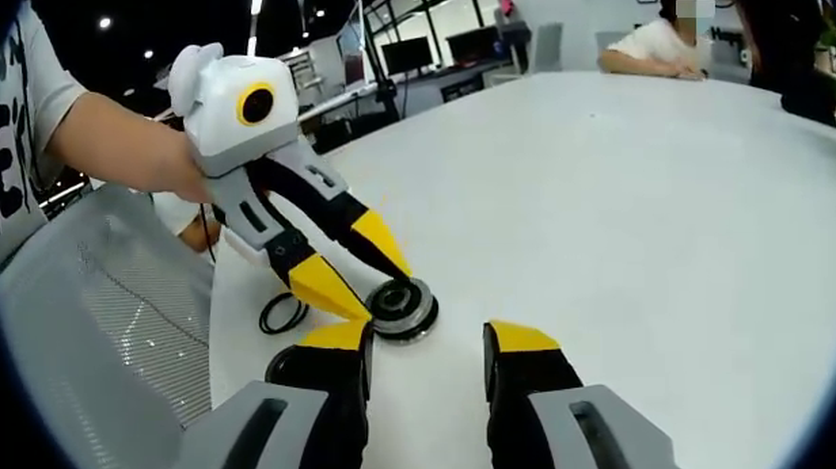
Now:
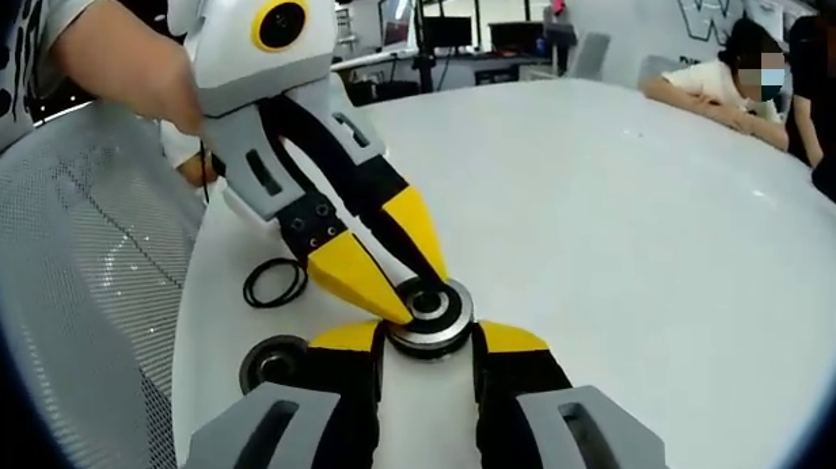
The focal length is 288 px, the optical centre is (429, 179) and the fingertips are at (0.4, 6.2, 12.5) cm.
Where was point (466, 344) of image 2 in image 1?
[434, 327]
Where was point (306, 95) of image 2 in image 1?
[282, 155]
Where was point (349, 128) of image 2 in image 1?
[319, 175]
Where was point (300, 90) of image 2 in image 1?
[277, 151]
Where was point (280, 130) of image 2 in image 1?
[265, 186]
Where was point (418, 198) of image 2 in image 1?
[379, 218]
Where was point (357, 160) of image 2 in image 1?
[328, 197]
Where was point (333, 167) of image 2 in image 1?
[310, 206]
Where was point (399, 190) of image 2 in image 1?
[362, 214]
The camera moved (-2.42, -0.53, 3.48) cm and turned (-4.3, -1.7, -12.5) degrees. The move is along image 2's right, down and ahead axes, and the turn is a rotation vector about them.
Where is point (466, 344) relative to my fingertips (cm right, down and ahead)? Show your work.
Match in image 1: (434, 327)
Lens distortion: too large to triangulate
Estimated depth ≈ 11.9 cm
Right of the camera ≈ 1.8 cm
Down from the camera ≈ 7.8 cm
From the fingertips = (right, down, depth) - fingertips = (1.8, 7.8, 11.9) - (0.4, 6.2, 12.5) = (1.4, 1.6, -0.6) cm
Is that point where the fingertips would close? maybe
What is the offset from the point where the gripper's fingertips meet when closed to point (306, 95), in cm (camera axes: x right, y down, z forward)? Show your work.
Match in image 1: (282, 155)
Lens distortion: too large to triangulate
Estimated depth ≈ 13.7 cm
Right of the camera ≈ -6.5 cm
Down from the camera ≈ -4.5 cm
From the fingertips = (right, down, depth) - fingertips = (-6.5, -4.5, 13.7) - (0.4, 6.2, 12.5) = (-6.9, -10.7, 1.2) cm
Is that point where the fingertips would close? no
